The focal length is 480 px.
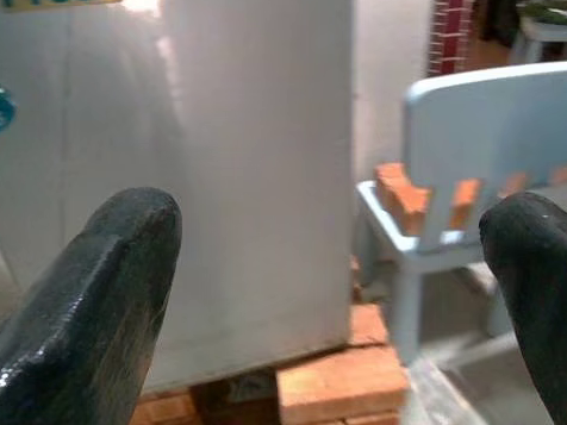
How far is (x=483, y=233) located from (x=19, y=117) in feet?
1.623

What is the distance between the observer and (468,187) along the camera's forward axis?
32.52 inches

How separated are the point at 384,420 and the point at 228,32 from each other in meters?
0.668

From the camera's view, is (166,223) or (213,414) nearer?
(166,223)

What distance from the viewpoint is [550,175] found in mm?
812

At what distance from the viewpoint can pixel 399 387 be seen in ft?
2.559

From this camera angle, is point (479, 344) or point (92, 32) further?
point (479, 344)

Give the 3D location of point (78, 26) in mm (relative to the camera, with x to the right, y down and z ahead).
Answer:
(-193, -175, 444)

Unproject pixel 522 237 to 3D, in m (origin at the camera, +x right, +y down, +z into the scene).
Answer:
(0.045, 0.005, 0.088)

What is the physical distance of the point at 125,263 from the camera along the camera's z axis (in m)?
0.073

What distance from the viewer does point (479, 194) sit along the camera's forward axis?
0.804m

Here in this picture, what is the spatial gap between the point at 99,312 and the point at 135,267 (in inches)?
0.49

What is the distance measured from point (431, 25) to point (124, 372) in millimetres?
1014

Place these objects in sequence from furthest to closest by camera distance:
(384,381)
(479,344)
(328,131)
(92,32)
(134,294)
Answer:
(479,344) > (384,381) > (328,131) > (92,32) > (134,294)

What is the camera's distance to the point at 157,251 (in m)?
0.087

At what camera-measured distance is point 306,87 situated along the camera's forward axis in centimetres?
53.7

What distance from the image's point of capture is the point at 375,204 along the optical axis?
39.74 inches

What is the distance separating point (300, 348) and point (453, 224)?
14.17 inches

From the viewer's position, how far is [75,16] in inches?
17.26

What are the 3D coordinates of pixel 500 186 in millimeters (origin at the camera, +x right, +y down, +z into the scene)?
(372, -44, 801)

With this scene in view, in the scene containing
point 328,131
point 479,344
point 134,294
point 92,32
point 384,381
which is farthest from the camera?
point 479,344

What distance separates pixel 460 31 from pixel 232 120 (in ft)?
2.121
